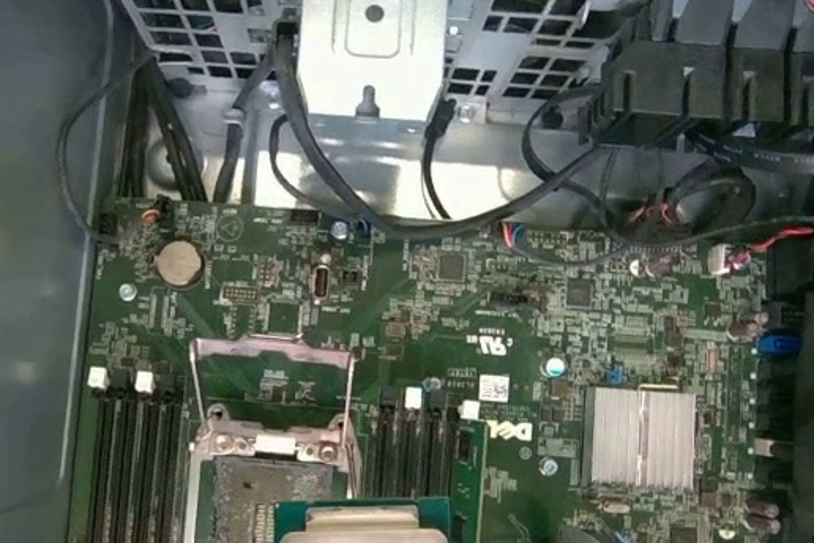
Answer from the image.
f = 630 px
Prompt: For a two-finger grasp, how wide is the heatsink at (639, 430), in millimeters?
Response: Approximately 46 mm

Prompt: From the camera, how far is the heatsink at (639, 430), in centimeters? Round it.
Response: Approximately 27 cm

